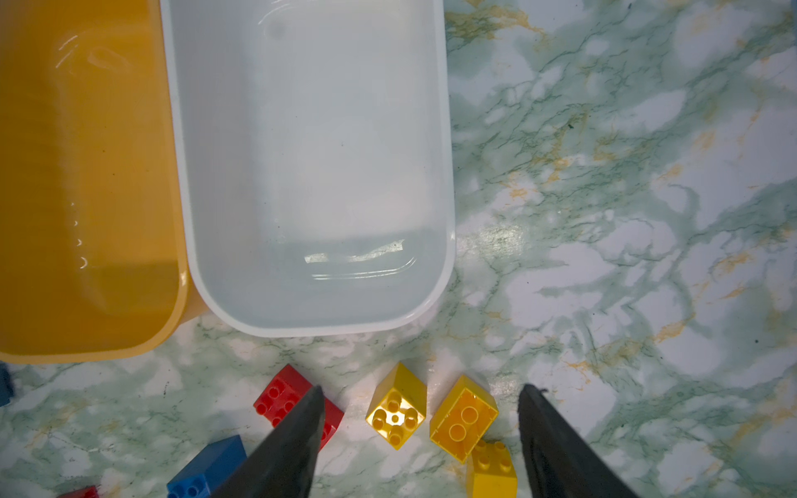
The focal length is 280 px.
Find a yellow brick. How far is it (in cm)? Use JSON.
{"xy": [397, 410], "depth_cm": 19.3}
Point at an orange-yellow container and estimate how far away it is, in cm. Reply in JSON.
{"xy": [98, 293], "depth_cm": 23.6}
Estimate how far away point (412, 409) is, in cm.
19.5
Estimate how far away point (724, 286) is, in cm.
22.1
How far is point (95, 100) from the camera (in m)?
0.23
